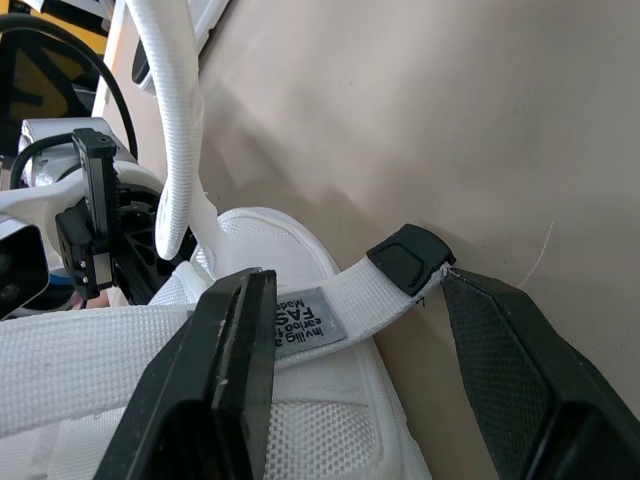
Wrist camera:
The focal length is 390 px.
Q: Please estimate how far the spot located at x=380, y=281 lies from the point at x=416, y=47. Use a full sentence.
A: Going straight from the spot located at x=380, y=281 to the point at x=416, y=47 covers 3.2 inches.
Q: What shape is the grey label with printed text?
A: Roughly rectangular
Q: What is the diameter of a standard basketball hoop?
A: 18 inches (about 46 cm)
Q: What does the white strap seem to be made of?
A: It seems to be made of woven fabric webbing.
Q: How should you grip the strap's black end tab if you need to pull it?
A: Pinch it firmly and pull gently
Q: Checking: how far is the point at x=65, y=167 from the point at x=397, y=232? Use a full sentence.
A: Measured point to point, the point at x=65, y=167 and the point at x=397, y=232 are 7.3 inches apart.
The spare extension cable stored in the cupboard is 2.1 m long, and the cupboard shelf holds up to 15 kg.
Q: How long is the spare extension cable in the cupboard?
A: 2.1 m
